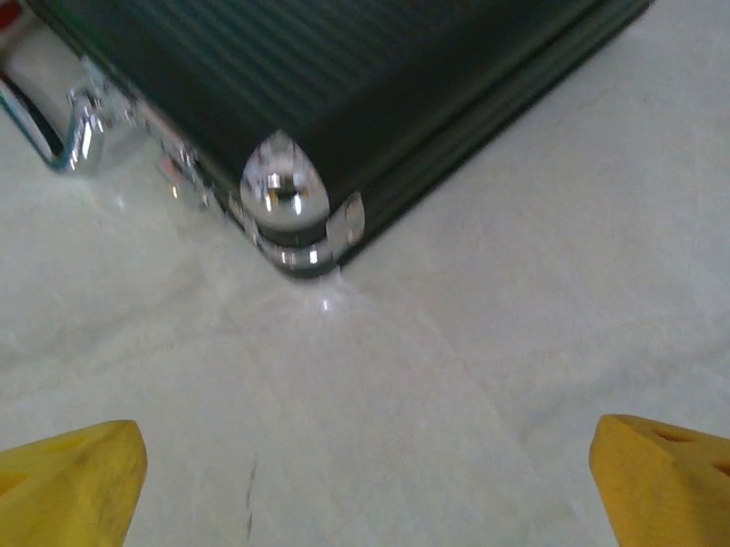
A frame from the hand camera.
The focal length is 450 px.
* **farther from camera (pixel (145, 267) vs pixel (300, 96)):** Pixel (145, 267).
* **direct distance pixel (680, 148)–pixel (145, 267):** 21.3 centimeters.
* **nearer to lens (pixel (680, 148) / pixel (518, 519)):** Pixel (518, 519).
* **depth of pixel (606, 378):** 14.2 centimeters.
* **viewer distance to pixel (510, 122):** 16.1 centimeters.
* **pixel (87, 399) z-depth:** 14.3 centimeters.
